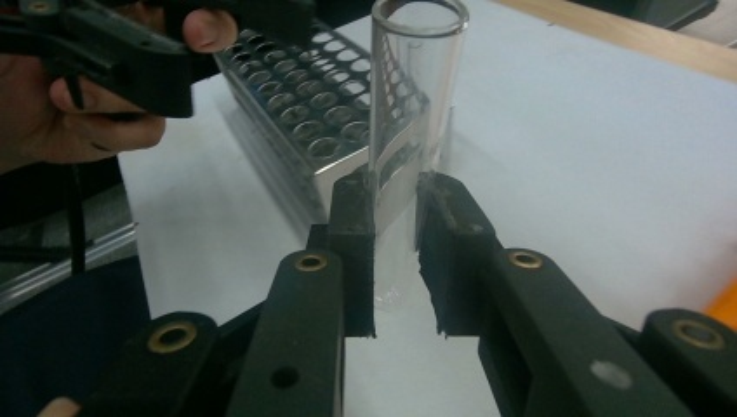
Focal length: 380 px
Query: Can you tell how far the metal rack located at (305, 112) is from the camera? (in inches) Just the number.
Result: 10.3
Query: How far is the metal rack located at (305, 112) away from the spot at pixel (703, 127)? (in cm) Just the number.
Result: 31.2
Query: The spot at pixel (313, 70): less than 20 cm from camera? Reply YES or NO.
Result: NO
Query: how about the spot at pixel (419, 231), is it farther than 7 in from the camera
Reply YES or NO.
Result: NO
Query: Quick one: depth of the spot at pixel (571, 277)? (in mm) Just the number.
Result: 231
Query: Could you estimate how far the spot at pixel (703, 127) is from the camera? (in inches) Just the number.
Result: 11.7
